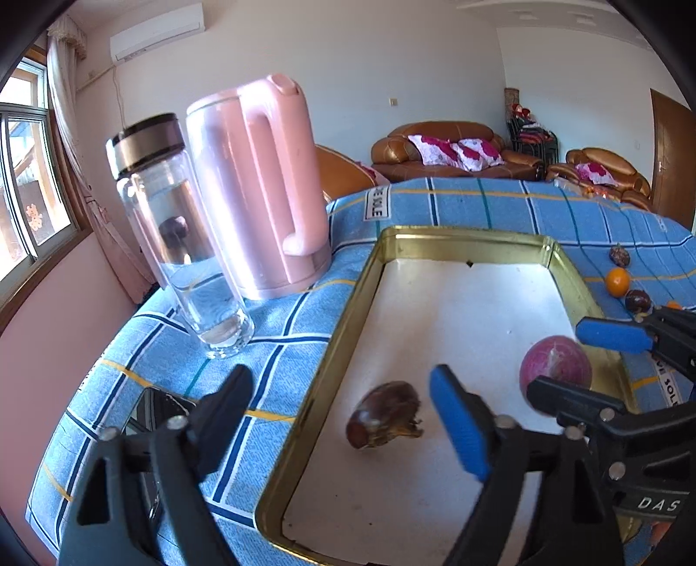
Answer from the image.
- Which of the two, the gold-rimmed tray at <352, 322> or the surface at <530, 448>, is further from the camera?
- The gold-rimmed tray at <352, 322>
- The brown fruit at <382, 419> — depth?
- 11 cm
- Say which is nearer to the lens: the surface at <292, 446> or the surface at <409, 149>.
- The surface at <292, 446>
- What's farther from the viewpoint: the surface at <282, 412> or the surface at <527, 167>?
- The surface at <527, 167>
